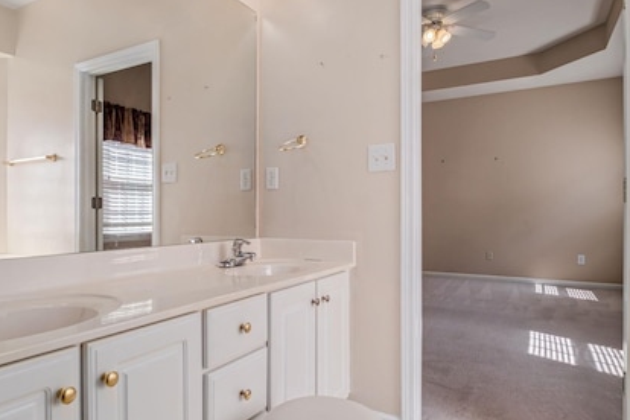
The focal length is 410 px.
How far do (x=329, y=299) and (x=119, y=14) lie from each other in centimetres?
138

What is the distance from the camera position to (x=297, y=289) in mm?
1541

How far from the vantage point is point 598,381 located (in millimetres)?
2550

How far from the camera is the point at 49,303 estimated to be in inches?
40.7

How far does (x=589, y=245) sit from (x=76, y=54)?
604 cm

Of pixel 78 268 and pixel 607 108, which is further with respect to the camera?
pixel 607 108

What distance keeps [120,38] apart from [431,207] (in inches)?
217

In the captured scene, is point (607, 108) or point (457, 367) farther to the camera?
point (607, 108)

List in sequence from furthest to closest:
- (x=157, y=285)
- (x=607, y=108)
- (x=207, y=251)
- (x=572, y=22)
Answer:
(x=607, y=108) > (x=572, y=22) > (x=207, y=251) > (x=157, y=285)

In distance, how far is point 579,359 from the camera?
289 cm

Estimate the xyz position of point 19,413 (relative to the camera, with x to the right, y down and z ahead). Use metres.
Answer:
(-0.53, 0.36, 0.70)

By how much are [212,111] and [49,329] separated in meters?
1.26

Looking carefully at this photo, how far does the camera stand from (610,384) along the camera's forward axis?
2.51m

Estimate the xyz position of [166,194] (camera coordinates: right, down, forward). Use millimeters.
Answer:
(-639, -68, 1726)

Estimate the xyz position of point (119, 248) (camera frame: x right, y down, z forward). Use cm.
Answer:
(-73, 14, 149)

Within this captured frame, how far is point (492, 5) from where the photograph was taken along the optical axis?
368 centimetres

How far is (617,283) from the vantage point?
5372 mm

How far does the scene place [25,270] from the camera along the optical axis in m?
1.16

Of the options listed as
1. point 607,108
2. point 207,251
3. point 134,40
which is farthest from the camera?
point 607,108

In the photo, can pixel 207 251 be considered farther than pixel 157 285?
Yes

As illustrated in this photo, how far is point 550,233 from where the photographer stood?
5688mm

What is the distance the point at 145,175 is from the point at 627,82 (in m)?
1.86

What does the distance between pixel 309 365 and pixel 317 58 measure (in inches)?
56.9
